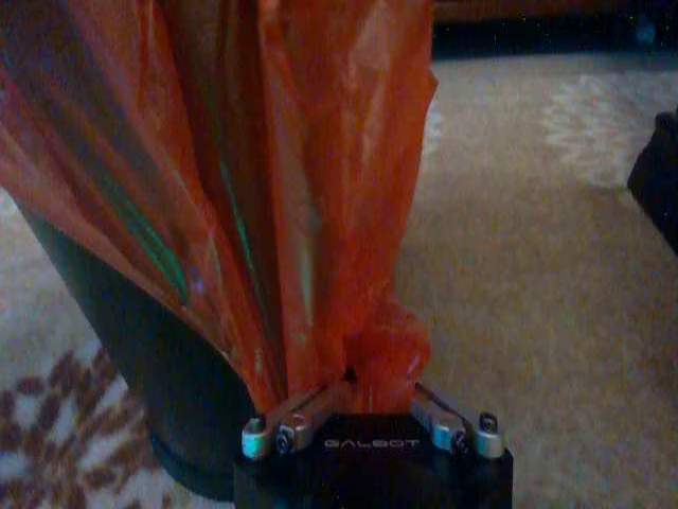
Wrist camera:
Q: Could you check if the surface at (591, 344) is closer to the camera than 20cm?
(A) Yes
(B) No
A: B
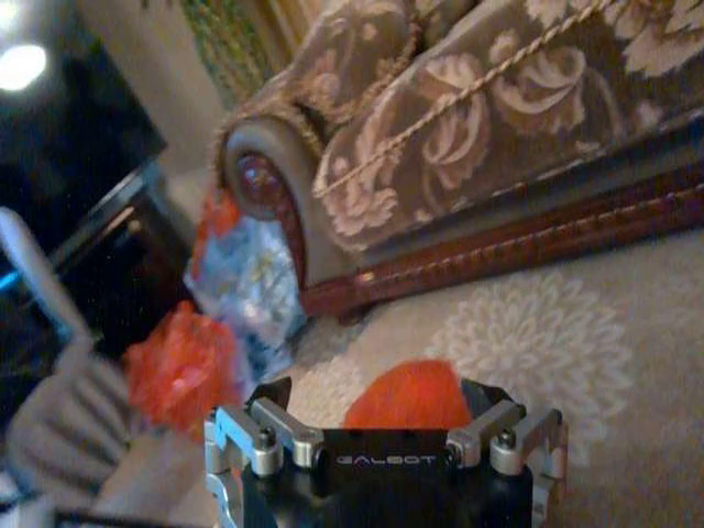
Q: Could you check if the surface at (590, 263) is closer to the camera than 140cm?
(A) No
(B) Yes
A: B
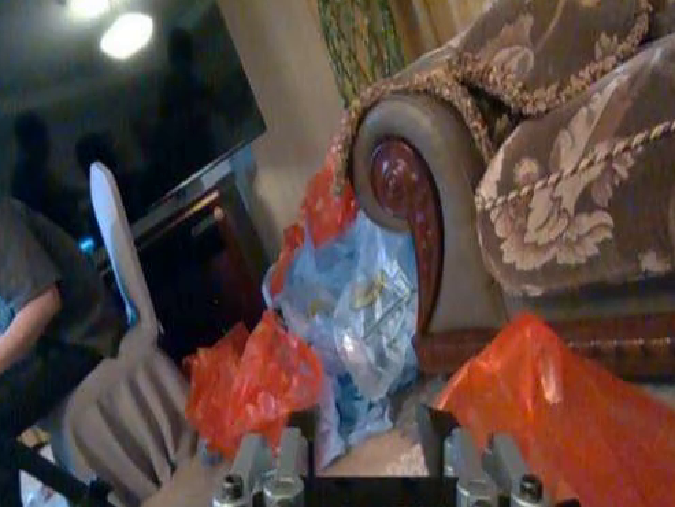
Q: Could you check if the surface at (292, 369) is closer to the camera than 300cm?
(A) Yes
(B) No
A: A
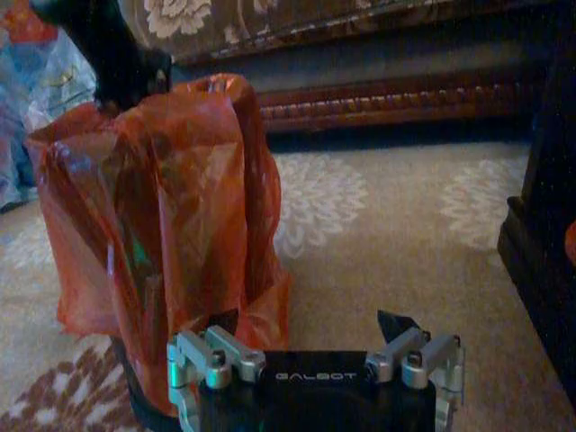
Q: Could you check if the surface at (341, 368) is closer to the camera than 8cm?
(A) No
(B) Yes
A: A
